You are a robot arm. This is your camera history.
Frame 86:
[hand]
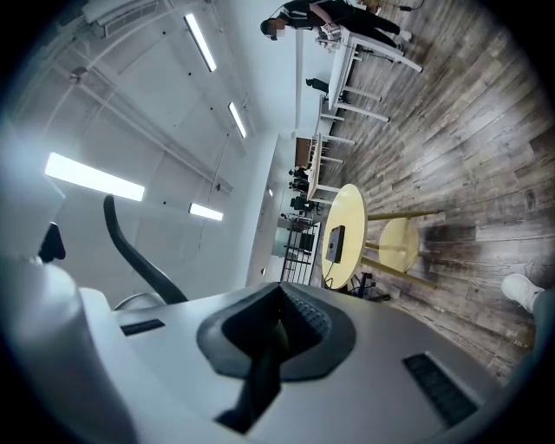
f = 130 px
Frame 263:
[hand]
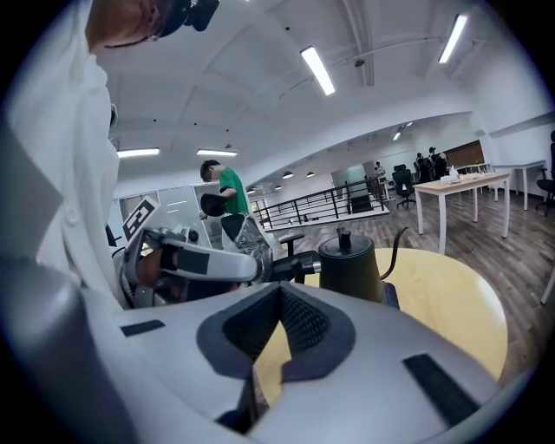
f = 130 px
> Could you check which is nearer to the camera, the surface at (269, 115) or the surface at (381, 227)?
The surface at (381, 227).
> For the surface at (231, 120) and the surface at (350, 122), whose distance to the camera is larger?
The surface at (231, 120).
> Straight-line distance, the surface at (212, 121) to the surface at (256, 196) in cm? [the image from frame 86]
~284 cm.
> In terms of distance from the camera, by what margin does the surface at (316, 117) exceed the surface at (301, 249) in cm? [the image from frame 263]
~58 cm.
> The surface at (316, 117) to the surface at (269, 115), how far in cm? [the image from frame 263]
~144 cm.
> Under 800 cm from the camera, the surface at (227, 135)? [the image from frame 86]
Yes.
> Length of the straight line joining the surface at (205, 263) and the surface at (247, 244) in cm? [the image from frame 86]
~170 cm.
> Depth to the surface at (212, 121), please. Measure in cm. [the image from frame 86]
~292 cm.
